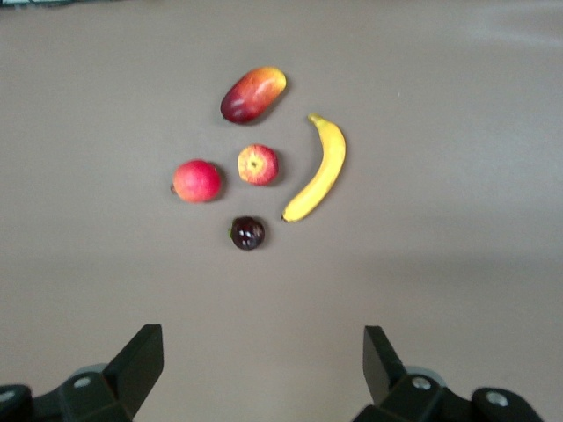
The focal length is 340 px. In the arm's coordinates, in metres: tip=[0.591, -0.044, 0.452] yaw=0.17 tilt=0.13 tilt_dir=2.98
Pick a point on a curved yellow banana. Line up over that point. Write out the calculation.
Curved yellow banana: at (318, 188)
Where the gripper would land: (310, 236)
Gap right in the image ~ 0.017 m
Gap up in the image ~ 0.085 m
Image right, in the arm's axes = (cos(yaw), sin(yaw)) = (cos(0.17), sin(0.17)) = (0.986, 0.169)
Image up, in the arm's axes = (-sin(yaw), cos(yaw)) = (-0.169, 0.986)
Move = gap right * image right + gap up * image up = 0.017 * (0.986, 0.169) + 0.085 * (-0.169, 0.986) = (0.002, 0.087) m
Goal = tip + move = (0.591, -0.044) + (0.002, 0.087) = (0.593, 0.043) m
Distance to move = sqrt(0.002**2 + 0.087**2) = 0.087 m
Lined up before the move (within 0.02 m)? 0.087 >= 0.02, so no
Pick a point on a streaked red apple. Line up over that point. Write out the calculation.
Streaked red apple: at (196, 180)
Where the gripper would land: (310, 236)
Gap right in the image ~ -0.182 m
Gap up in the image ~ 0.103 m
Image right, in the arm's axes = (cos(yaw), sin(yaw)) = (cos(0.17), sin(0.17)) = (0.986, 0.169)
Image up, in the arm's axes = (-sin(yaw), cos(yaw)) = (-0.169, 0.986)
Move = gap right * image right + gap up * image up = -0.182 * (0.986, 0.169) + 0.103 * (-0.169, 0.986) = (-0.197, 0.071) m
Goal = tip + move = (0.591, -0.044) + (-0.197, 0.071) = (0.394, 0.027) m
Distance to move = sqrt((-0.197)**2 + 0.071**2) = 0.209 m
Lined up before the move (within 0.02 m)? 0.209 >= 0.02, so no
